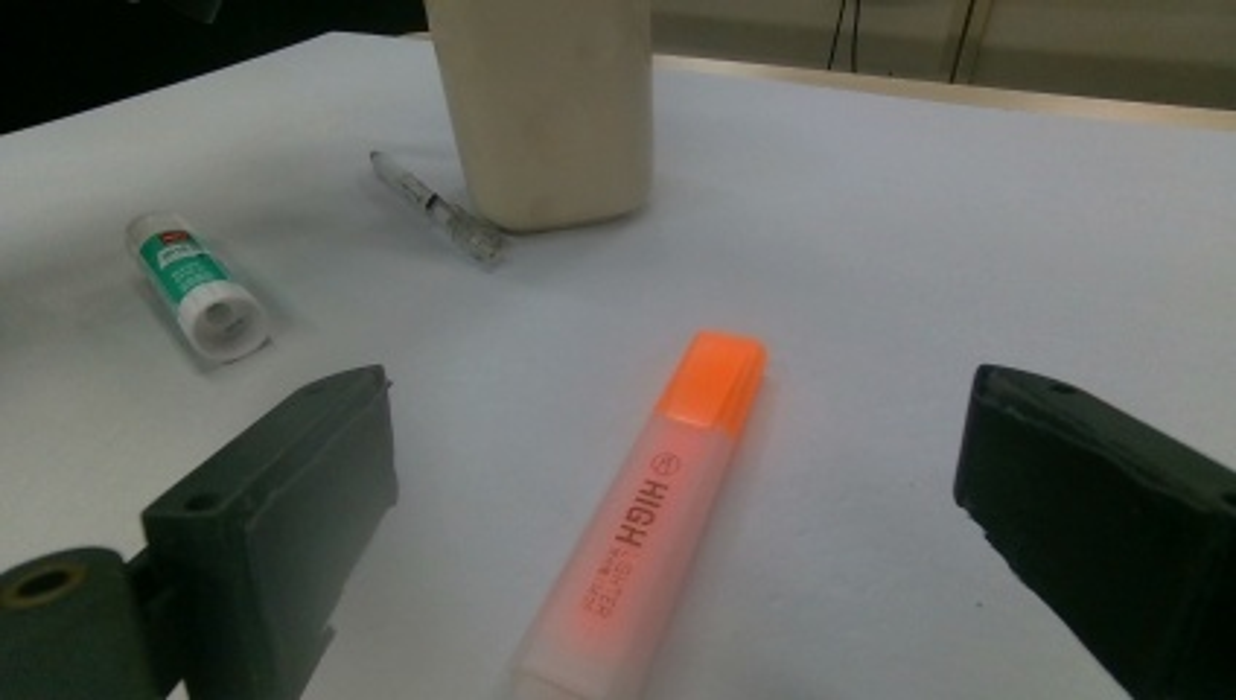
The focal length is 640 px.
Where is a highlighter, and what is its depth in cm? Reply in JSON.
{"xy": [599, 625], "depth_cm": 12.7}
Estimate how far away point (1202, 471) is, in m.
0.064
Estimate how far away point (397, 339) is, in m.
0.227
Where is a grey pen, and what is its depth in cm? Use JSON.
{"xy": [473, 234], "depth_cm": 26.6}
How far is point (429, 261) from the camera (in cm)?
26.8
